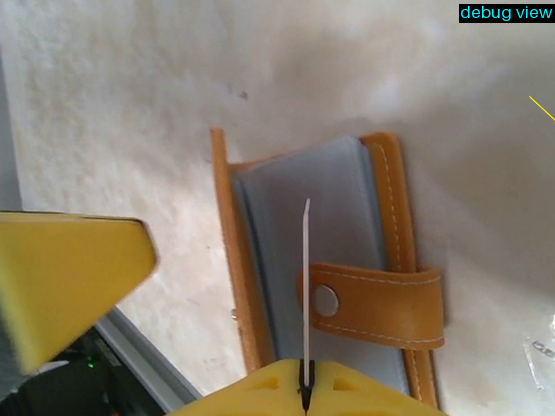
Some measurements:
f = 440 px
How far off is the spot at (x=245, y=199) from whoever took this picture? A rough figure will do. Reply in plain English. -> 0.16 m, roughly.
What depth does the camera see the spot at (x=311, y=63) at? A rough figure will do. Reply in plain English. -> 0.15 m from the camera.
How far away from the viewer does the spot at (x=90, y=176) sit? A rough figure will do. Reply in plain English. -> The depth is 0.34 m.
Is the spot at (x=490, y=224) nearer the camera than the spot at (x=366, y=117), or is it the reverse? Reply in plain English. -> The spot at (x=490, y=224) is in front.
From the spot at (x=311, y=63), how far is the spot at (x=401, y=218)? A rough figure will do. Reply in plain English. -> Roughly 0.06 m in a straight line.
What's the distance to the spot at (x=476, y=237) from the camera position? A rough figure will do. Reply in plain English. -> 0.11 m.
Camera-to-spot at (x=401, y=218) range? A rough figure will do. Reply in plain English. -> 0.13 m.
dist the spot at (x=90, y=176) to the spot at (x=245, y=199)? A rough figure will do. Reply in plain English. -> That's roughly 0.23 m.
